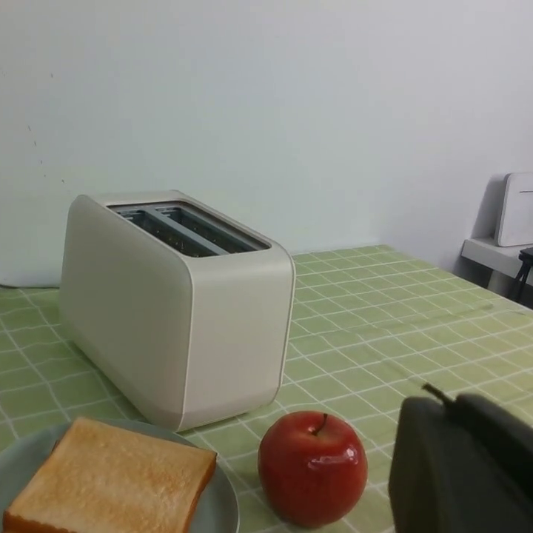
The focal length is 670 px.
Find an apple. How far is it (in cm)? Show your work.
Position in the image: (313, 467)
Opposite edges: (261, 482), (365, 452)
Size in pixels = √((365 - 261)² + (482 - 452)²) = 108 px
Physical size ≈ 7.9 cm
Distance = focal length × physical size / size in pixels = 670 × 7.9 / 108 = 49.0 cm
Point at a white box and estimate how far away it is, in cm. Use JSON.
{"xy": [531, 209], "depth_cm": 137.6}
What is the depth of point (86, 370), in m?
0.668
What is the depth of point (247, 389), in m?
0.578
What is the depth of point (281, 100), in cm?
95.7
